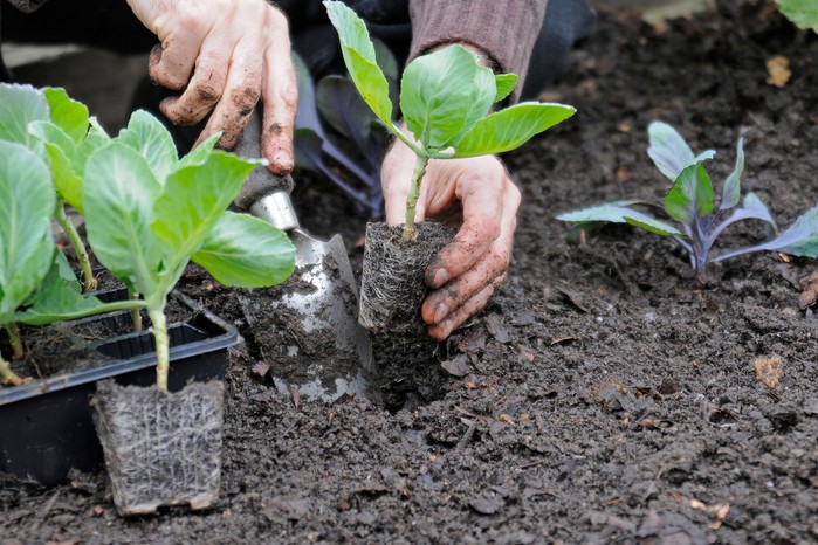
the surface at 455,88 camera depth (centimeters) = 70.0
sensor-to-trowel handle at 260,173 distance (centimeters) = 83.8
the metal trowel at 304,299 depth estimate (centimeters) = 84.2
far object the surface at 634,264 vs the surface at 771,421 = surface at 634,264
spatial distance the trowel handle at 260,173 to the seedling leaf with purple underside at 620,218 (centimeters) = 23.6
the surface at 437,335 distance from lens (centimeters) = 81.3
